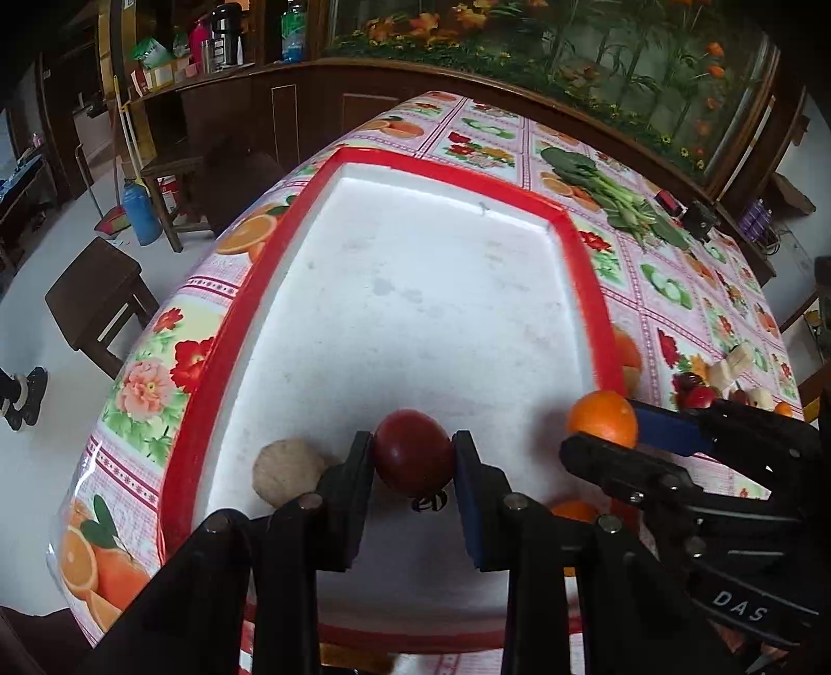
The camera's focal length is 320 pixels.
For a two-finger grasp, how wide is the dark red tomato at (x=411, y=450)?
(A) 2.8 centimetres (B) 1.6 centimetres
A
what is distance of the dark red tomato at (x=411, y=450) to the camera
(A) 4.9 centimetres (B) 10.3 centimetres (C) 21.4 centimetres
B
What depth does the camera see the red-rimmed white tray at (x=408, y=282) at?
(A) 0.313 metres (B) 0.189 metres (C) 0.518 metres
B
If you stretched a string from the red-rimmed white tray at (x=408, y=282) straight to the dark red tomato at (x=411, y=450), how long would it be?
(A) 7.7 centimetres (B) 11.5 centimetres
B
